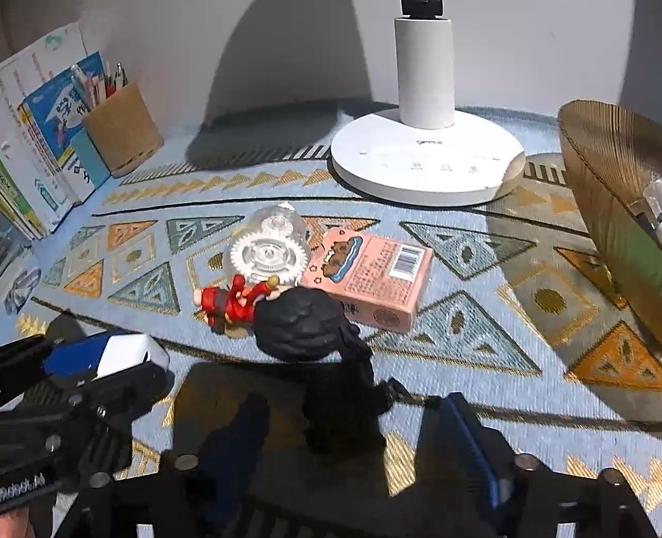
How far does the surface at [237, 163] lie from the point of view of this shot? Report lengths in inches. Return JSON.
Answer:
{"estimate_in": 11.8}
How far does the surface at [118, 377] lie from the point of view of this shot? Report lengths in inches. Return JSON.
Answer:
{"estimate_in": 4.4}
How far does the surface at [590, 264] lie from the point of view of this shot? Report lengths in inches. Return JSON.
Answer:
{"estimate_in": 5.9}
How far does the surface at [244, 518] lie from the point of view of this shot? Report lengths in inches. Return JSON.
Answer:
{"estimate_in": 3.8}
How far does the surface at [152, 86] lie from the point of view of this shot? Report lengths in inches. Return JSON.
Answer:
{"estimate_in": 14.2}
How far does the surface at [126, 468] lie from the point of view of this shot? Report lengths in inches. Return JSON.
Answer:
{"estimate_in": 4.6}
